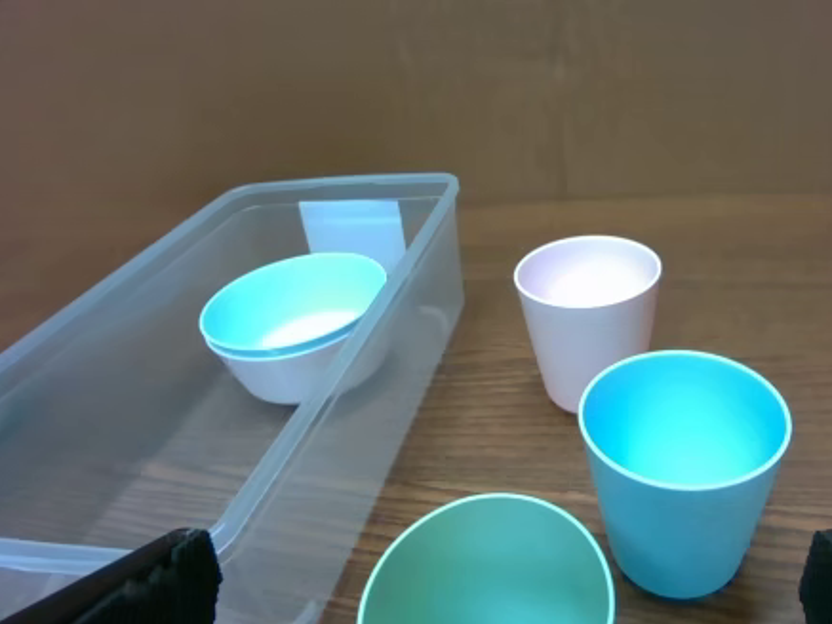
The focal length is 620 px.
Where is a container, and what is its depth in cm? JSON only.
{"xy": [115, 446], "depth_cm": 35.9}
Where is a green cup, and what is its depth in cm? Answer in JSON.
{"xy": [488, 611], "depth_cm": 23.1}
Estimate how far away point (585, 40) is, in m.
0.53
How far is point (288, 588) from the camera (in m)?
0.24
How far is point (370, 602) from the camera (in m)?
0.18
